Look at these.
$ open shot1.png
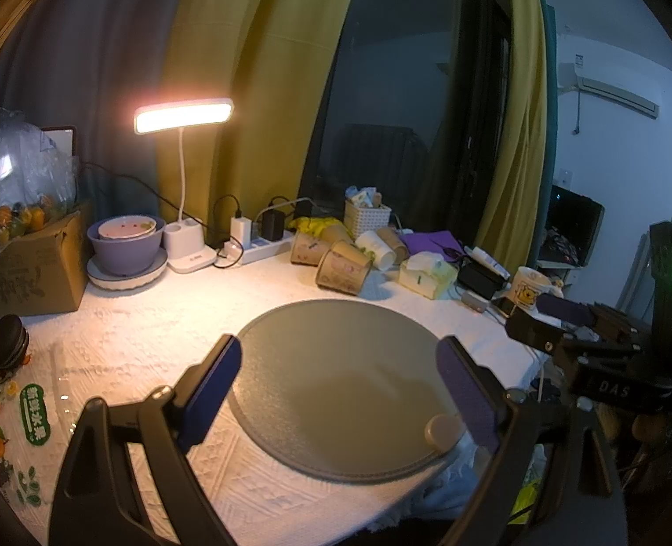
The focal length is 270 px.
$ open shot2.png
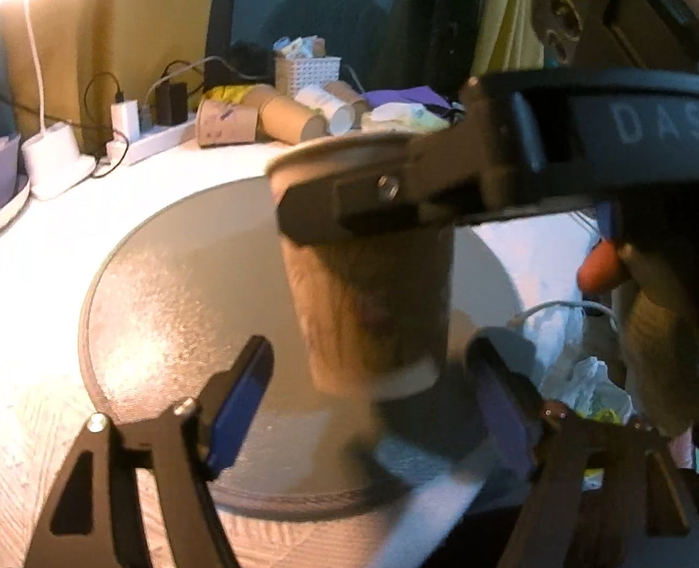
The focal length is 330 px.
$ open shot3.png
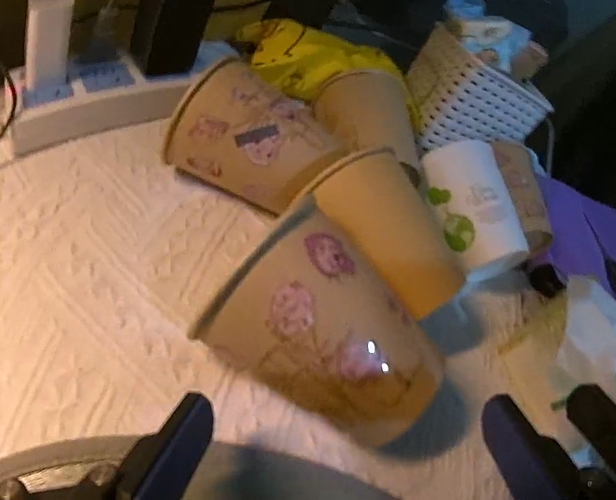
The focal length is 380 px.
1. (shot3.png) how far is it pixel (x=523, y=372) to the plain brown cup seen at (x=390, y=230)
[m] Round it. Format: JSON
{"result_m": 0.13}
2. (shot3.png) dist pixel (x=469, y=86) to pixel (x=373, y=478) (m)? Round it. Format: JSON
{"result_m": 0.27}
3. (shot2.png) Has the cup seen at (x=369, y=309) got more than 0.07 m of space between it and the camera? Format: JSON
{"result": true}
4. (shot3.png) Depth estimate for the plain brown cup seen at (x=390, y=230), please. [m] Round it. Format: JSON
{"result_m": 0.16}
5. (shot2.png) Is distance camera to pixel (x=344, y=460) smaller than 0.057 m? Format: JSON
{"result": false}
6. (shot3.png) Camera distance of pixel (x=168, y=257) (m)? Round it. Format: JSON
{"result_m": 0.18}
